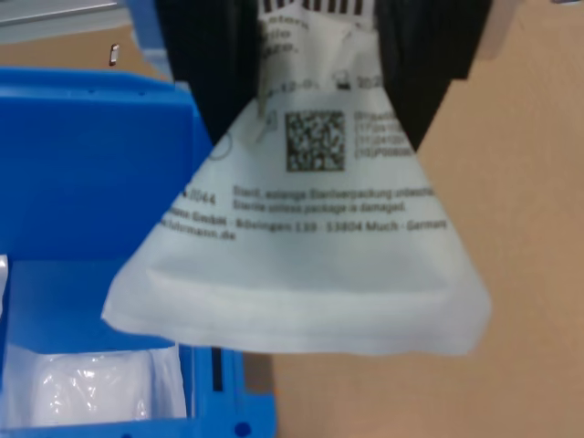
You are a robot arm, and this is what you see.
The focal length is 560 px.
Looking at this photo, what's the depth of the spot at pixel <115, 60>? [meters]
0.445 meters
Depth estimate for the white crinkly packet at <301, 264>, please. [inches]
3.6 inches
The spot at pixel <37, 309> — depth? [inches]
11.6 inches
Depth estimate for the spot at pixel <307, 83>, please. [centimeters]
9.1 centimeters
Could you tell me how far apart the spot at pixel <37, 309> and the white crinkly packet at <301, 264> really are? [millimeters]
245 millimeters
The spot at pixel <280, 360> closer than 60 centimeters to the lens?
Yes
